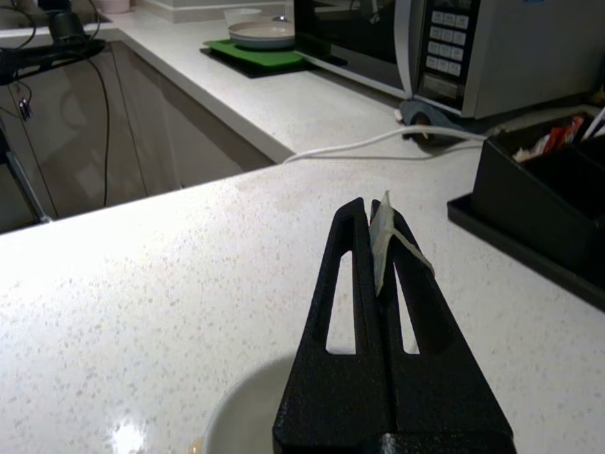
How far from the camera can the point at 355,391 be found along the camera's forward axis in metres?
0.076

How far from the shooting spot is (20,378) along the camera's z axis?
1.006ft

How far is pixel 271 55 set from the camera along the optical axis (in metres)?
1.019

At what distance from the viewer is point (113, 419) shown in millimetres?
278

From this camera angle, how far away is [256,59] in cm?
96.7

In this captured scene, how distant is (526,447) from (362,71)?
2.193 feet

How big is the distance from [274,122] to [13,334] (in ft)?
1.569

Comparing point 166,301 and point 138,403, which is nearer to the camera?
point 138,403

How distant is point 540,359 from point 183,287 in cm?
28.0

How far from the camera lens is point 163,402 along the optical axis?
28.8 centimetres

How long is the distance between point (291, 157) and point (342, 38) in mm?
315

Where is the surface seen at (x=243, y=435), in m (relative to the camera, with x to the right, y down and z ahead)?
(-0.024, 0.085, 0.182)

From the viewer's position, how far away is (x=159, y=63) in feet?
3.661

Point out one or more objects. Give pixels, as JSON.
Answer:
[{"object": "thread", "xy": [386, 242]}]

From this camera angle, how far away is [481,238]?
42.3cm

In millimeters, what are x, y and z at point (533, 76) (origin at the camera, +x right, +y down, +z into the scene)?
(345, -224, 651)

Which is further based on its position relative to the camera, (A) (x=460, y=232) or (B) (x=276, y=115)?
(B) (x=276, y=115)
